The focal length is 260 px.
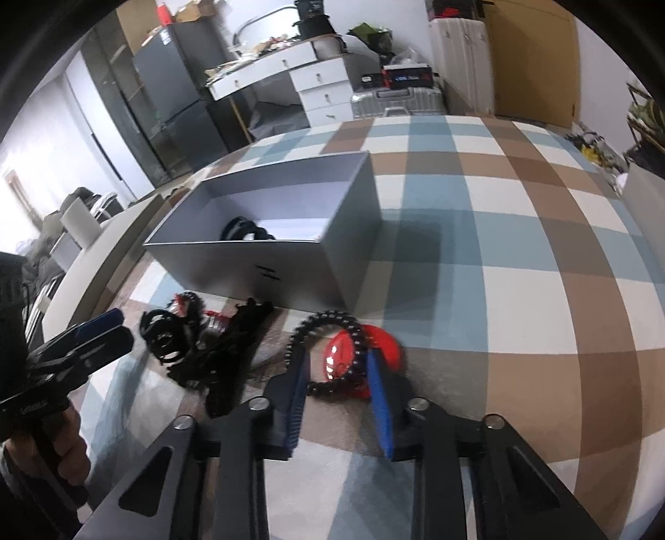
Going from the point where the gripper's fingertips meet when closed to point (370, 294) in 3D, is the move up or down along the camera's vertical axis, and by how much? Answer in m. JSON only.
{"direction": "up", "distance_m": 0.033}

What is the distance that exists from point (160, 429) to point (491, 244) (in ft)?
0.946

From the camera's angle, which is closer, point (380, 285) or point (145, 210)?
point (380, 285)

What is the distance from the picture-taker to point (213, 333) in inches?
6.57

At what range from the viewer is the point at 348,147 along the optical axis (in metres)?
0.330

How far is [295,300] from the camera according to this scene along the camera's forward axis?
6.41 inches

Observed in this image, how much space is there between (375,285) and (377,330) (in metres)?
0.038

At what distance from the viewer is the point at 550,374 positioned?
0.101 meters

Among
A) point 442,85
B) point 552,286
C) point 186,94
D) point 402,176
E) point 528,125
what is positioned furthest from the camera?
point 186,94

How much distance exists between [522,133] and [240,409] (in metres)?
0.476

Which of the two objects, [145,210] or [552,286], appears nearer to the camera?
[552,286]

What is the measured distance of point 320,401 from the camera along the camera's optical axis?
0.432ft

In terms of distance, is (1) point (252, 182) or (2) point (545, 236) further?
(1) point (252, 182)

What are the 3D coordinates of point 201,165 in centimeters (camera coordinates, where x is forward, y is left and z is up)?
(177.9, 118.5, 105.7)

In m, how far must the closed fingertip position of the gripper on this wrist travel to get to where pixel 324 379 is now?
0.021

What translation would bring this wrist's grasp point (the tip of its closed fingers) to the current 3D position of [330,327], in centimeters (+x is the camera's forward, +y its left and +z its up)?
(2.9, 0.7, 1.2)

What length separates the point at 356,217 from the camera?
150 mm

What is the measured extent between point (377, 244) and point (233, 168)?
1.201ft

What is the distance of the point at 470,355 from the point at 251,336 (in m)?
0.138

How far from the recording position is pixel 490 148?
0.834 feet

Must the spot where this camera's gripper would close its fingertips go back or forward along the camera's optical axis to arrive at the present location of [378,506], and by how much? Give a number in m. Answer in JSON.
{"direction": "back", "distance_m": 0.040}

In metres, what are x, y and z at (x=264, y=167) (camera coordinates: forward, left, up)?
(0.194, 0.064, 0.103)

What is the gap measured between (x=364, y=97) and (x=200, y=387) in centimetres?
137.3

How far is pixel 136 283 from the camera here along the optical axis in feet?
0.889

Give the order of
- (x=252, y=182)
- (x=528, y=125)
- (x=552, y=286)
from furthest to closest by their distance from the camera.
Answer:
(x=528, y=125)
(x=252, y=182)
(x=552, y=286)

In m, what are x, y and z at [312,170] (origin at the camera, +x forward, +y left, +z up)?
(0.187, 0.022, 0.094)

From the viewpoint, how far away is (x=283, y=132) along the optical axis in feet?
5.053
